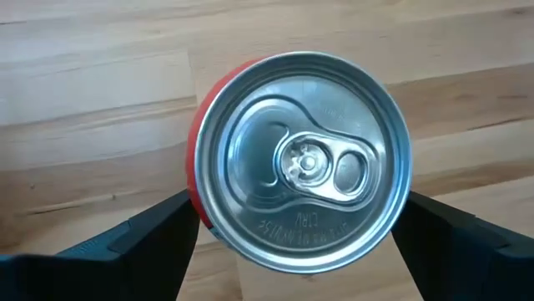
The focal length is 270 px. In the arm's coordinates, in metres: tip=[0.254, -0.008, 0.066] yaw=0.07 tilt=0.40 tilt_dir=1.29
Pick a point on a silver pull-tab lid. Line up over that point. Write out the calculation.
Silver pull-tab lid: at (301, 163)
Going straight down, the gripper lands at: (294, 200)
Offset right in the image ≈ -0.004 m
Offset up in the image ≈ 0.015 m
Image right, in the arm's axes = (cos(yaw), sin(yaw)) = (cos(0.07), sin(0.07)) = (0.998, 0.070)
Image up, in the arm's axes = (-sin(yaw), cos(yaw)) = (-0.070, 0.998)
Move = offset right × image right + offset up × image up = -0.004 × (0.998, 0.070) + 0.015 × (-0.070, 0.998) = (-0.005, 0.015) m
New position = tip + move = (0.254, -0.008) + (-0.005, 0.015) = (0.249, 0.007) m
Length of the move = √((-0.005)² + 0.015²) = 0.016 m
Lined up before the move (within 0.02 m)? 0.016 < 0.02, so yes
